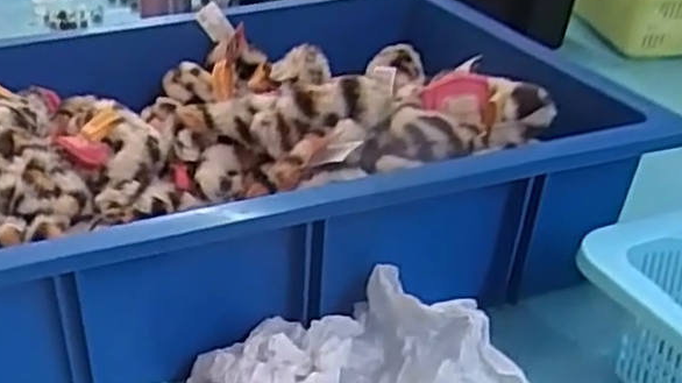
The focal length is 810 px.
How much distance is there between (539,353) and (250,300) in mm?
182

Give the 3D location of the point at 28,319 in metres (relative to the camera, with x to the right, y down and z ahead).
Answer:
(-0.147, 0.060, 0.362)

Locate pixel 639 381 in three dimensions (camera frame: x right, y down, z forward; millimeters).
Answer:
(156, 102, 456)

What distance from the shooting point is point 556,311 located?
52.9 cm

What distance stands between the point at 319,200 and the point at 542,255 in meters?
0.186

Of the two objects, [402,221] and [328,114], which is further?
[328,114]

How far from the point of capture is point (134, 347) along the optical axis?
410mm

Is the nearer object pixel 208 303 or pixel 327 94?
pixel 208 303

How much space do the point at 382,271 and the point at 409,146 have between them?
0.089 metres

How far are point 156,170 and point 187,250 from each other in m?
0.159

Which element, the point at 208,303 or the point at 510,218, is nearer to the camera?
the point at 208,303

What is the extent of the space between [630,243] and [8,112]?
0.376 metres

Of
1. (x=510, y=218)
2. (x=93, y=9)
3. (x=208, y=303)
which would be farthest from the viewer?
(x=93, y=9)

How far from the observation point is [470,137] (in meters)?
0.500

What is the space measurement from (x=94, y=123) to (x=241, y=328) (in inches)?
7.06

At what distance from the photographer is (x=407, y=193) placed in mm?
425

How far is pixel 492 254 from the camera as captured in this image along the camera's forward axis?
0.502 m

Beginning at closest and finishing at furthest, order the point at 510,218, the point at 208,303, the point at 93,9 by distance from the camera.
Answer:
the point at 208,303 < the point at 510,218 < the point at 93,9

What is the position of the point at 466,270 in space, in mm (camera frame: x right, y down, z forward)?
(72, 48, 498)

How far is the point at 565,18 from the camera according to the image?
975 mm

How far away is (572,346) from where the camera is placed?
498 millimetres

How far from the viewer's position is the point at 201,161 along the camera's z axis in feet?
1.710

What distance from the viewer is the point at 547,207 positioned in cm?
50.0
